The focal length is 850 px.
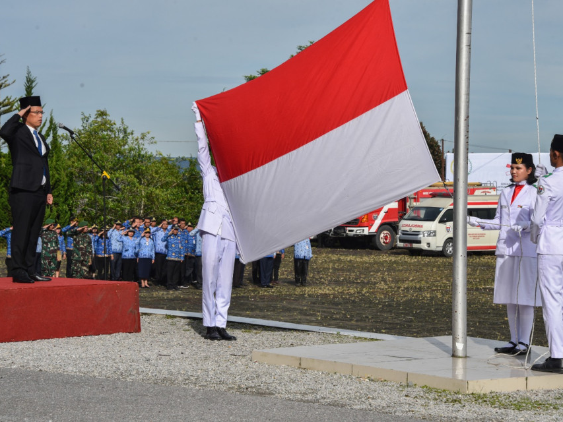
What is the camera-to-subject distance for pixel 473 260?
29.8 meters

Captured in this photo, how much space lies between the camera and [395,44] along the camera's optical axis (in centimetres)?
769

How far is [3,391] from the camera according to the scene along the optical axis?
19.7 feet

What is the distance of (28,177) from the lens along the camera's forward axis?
8.93 meters

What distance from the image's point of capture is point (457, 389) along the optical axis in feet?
20.2

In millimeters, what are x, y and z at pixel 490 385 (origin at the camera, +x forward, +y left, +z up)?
(6199, -1525, -1277)

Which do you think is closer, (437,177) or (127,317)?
(437,177)

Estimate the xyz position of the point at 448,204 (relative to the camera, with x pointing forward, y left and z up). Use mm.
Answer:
(31684, -6239, 234)

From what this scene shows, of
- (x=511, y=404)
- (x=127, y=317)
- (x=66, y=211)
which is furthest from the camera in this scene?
(x=66, y=211)

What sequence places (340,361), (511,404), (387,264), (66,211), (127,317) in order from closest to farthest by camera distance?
1. (511,404)
2. (340,361)
3. (127,317)
4. (387,264)
5. (66,211)

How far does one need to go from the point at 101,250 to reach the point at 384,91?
13.3 meters

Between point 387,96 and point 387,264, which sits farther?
point 387,264

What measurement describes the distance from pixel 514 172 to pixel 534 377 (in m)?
2.04

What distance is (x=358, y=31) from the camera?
25.6ft

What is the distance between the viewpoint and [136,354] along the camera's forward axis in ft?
26.1

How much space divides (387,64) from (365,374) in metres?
2.77

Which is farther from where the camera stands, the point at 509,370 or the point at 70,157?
the point at 70,157

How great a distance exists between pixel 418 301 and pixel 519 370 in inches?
327

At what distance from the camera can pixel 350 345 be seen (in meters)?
8.21

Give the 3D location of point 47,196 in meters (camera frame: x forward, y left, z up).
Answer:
(9.14, 2.51, 0.15)

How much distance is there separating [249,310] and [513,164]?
6.16 meters

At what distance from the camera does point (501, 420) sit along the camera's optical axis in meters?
5.32

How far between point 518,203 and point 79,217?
35116mm
